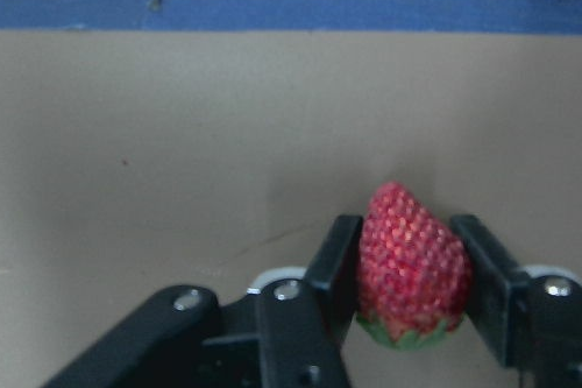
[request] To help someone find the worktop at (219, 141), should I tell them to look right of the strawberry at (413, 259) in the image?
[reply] no
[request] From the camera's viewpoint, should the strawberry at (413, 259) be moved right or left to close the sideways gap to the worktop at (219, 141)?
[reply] left
